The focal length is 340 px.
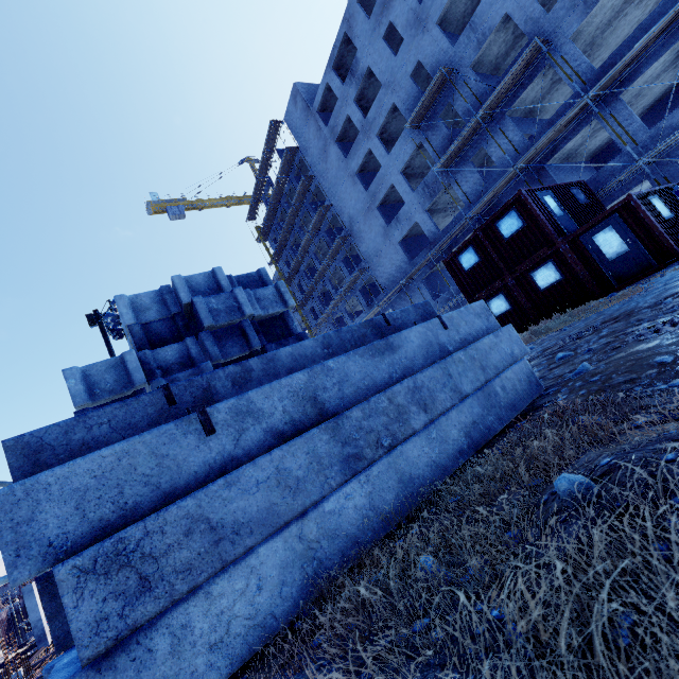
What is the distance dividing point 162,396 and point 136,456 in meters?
0.80

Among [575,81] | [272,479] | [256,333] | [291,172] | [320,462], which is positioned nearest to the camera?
[272,479]

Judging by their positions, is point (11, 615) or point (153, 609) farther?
point (11, 615)

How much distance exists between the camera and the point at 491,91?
20500 mm

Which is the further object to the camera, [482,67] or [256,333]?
[482,67]

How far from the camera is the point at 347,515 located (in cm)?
199

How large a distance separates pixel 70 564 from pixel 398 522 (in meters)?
1.65

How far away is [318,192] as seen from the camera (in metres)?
39.2

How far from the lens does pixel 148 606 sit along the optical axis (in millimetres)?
1420

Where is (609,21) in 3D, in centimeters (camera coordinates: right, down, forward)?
(1439, -1693, 1809)

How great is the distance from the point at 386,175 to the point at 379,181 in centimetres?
103

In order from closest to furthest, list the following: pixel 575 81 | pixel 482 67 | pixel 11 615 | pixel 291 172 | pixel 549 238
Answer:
pixel 549 238 → pixel 575 81 → pixel 482 67 → pixel 291 172 → pixel 11 615

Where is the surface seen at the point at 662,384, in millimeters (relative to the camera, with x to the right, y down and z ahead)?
(2016, 281, 2119)

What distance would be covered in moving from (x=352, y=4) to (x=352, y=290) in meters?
23.3

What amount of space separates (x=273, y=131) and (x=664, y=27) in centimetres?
3416

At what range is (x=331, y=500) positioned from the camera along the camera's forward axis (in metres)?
1.99

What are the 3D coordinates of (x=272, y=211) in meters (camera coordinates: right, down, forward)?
(-9.28, -17.60, 46.75)

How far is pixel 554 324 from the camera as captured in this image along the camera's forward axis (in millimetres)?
9719

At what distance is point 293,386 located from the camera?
2.23 m

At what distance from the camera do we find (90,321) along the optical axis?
56.5ft

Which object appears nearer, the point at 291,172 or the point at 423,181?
the point at 423,181

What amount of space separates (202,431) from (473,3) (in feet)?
106

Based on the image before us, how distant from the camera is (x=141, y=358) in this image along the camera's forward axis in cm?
344
